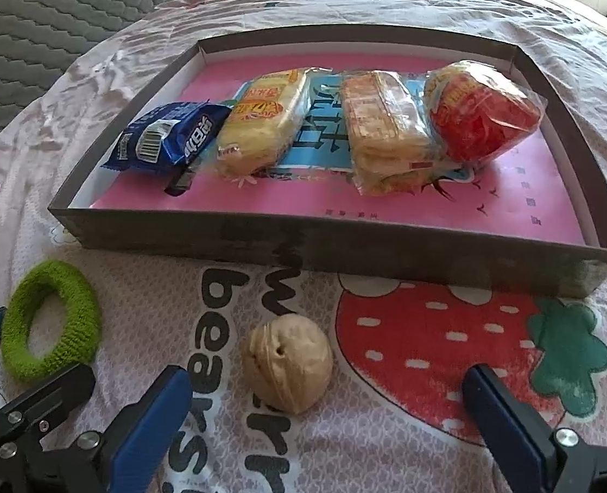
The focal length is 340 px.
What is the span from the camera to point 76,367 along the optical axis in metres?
0.113

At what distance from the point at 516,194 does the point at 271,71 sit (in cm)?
20.5

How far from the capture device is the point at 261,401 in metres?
0.108

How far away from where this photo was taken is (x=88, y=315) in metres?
0.134

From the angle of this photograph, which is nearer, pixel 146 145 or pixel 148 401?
pixel 148 401

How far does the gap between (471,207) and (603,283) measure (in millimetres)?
76

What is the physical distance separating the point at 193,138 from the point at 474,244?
0.162m

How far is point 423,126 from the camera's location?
14.0 cm

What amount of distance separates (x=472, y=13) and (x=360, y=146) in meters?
0.356

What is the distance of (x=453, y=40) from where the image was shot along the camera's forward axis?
219mm

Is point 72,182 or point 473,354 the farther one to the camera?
point 72,182

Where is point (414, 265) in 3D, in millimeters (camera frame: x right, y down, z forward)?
(41, 7, 120)

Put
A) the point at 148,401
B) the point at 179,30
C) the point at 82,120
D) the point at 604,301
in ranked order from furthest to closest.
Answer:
the point at 179,30, the point at 82,120, the point at 604,301, the point at 148,401

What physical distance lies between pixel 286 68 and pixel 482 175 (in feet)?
0.585

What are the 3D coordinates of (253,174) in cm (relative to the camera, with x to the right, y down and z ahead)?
(-2.6, -3.8, 17.2)

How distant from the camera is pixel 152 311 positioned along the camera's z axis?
13.9 cm

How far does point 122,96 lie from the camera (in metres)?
0.290

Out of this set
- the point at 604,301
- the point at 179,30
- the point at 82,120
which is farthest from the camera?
the point at 179,30

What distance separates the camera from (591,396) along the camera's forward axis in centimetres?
8.3

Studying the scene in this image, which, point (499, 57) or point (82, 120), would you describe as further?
point (82, 120)

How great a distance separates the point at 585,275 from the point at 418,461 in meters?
0.095

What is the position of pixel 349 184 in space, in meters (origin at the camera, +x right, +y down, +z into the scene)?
(0.021, -0.030, 0.157)

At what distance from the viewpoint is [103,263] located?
0.534 ft
